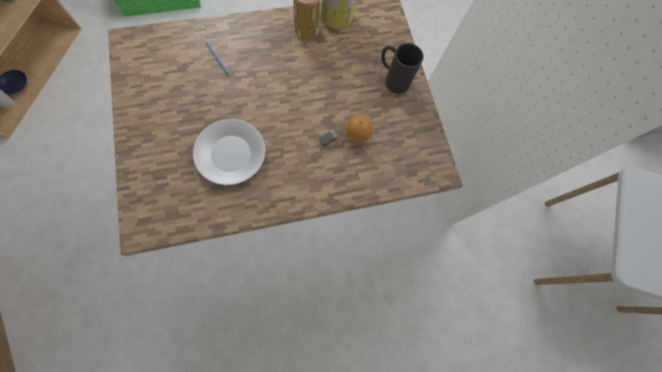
the depth at the mug at 399,71, in meters?

roughly 0.85m

Which is further off, point 69,74 or the plug at 328,138?

point 69,74

How far does the plate at 229,151 lie from the point of view of this shot, in meters?

roughly 0.85m

Less than 0.96m from the camera: is that where point 289,0 is? Return a boolean.

false

Which of these two is further from the camera: point 496,346, point 222,164?

point 496,346

If you measured from the camera, would point 507,305 or point 431,46 be closer?

point 507,305

Find the depth of point 286,278. Use meters.

roughly 1.54m

